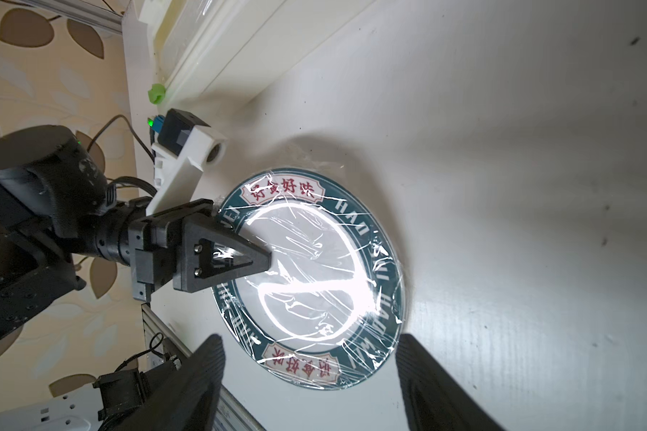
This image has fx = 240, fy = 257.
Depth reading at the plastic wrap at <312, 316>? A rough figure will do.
The depth is 22 centimeters.
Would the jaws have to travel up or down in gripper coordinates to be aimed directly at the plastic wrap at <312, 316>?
Move down.
